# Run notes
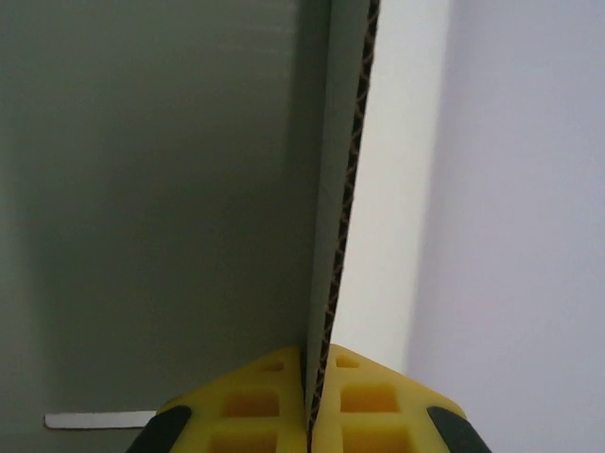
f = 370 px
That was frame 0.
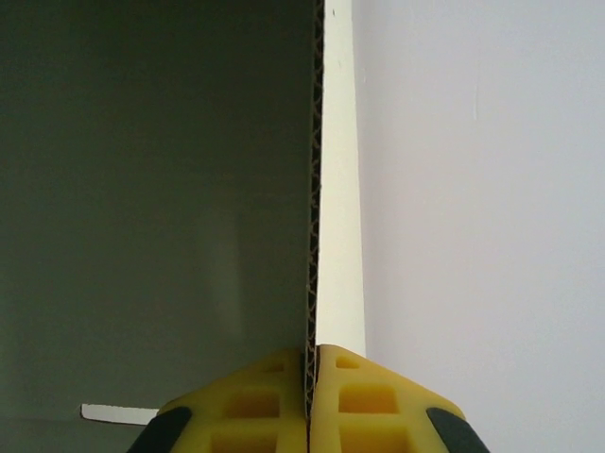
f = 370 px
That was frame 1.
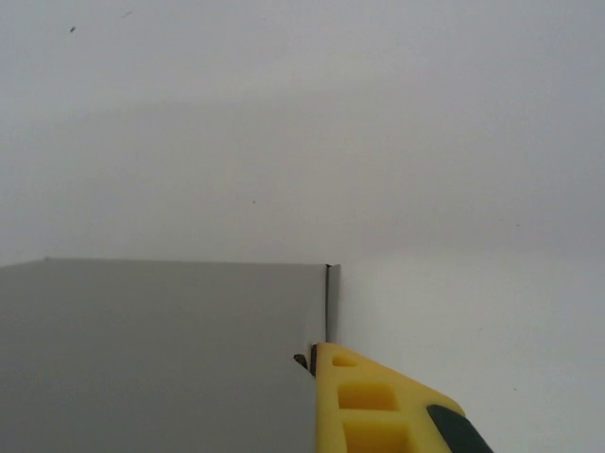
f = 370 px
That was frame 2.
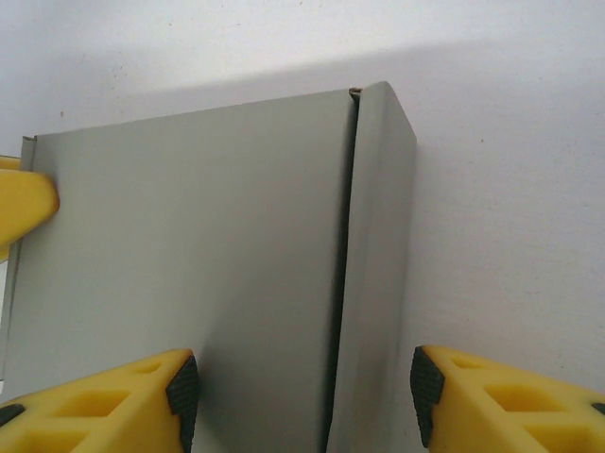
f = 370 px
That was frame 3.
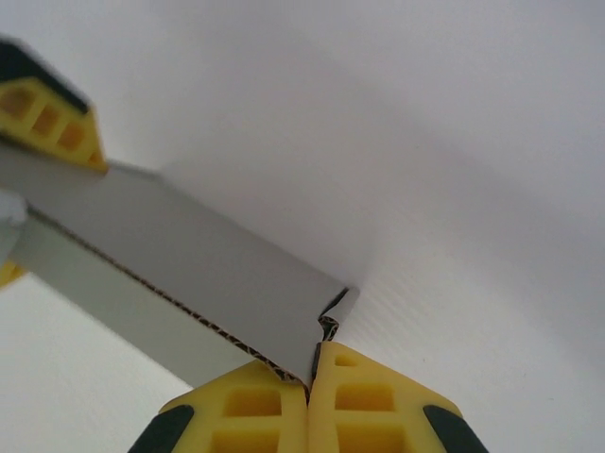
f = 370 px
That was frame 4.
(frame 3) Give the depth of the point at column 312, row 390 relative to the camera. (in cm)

7.6

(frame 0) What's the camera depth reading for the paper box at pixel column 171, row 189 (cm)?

9.1

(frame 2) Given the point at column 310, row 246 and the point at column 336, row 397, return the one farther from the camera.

point at column 310, row 246

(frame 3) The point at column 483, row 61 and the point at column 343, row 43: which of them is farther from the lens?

point at column 343, row 43

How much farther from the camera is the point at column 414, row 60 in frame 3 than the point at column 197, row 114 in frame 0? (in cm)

3.0

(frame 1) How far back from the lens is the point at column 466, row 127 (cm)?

37.7

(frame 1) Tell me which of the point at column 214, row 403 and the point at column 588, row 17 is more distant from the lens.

point at column 588, row 17

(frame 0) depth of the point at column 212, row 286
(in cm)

9.9

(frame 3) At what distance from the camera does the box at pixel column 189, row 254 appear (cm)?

9.9

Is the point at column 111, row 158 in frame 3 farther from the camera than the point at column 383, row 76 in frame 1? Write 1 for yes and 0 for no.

0

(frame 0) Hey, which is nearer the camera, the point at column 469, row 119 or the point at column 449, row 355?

point at column 469, row 119

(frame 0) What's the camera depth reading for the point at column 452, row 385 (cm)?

47.1

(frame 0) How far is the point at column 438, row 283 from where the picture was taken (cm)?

45.2

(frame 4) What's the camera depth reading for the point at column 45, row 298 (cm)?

24.7

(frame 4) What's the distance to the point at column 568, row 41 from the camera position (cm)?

18.7

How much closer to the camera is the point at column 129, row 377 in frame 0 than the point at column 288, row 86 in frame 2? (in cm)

13.2

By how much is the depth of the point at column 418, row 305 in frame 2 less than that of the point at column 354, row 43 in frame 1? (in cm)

19.9

